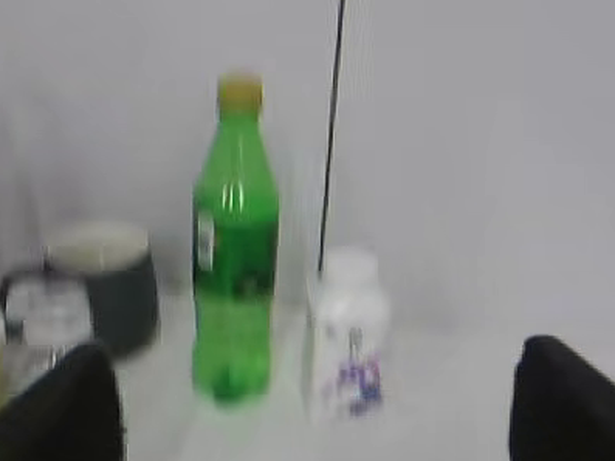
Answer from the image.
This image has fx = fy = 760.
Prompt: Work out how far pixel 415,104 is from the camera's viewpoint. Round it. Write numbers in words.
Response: sixty-one centimetres

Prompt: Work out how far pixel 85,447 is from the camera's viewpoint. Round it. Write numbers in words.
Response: eleven centimetres

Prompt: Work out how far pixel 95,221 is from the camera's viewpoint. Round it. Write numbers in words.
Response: seventy-one centimetres

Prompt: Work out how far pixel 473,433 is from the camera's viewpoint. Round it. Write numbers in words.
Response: fifty-six centimetres

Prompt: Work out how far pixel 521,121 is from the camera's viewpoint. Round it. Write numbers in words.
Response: sixty centimetres

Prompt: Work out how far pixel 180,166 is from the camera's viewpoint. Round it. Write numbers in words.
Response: sixty-seven centimetres

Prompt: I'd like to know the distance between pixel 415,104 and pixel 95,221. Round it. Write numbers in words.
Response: thirty-one centimetres

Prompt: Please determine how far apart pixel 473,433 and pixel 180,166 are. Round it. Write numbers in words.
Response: thirty-three centimetres

